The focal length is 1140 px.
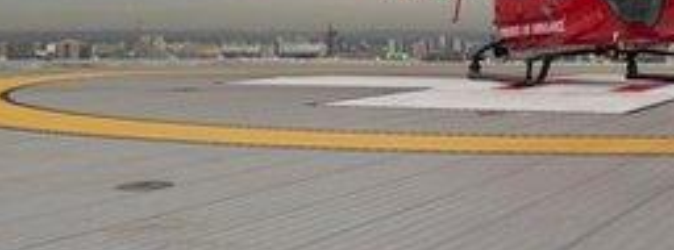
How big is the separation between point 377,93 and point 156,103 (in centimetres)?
281

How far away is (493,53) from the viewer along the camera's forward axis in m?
16.6

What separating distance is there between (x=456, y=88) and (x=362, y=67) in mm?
9835

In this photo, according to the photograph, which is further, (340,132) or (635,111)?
(635,111)

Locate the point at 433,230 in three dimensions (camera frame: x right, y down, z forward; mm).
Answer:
(398, 434, 4742)

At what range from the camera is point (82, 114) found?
438 inches

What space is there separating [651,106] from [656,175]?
5.33 meters

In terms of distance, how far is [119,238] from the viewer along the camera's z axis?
4734 millimetres

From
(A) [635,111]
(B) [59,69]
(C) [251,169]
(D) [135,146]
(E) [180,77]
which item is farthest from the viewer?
(B) [59,69]

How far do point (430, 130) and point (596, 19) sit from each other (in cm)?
526

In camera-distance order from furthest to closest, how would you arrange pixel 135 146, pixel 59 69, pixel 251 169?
pixel 59 69 > pixel 135 146 > pixel 251 169

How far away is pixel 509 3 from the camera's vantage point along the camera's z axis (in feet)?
50.7

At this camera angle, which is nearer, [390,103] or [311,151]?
[311,151]

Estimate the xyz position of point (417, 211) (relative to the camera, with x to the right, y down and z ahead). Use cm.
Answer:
(36, 39, 520)

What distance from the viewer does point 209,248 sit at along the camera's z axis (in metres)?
4.49

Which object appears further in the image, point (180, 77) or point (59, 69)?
point (59, 69)

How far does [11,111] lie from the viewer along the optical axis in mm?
11495

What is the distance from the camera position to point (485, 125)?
31.0ft

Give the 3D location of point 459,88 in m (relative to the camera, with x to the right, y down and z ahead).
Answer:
(1.60, -0.48, 14.92)

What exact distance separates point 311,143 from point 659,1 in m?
6.70

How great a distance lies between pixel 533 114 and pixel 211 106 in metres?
3.48

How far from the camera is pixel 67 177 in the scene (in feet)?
21.6

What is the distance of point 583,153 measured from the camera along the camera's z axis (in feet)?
24.3
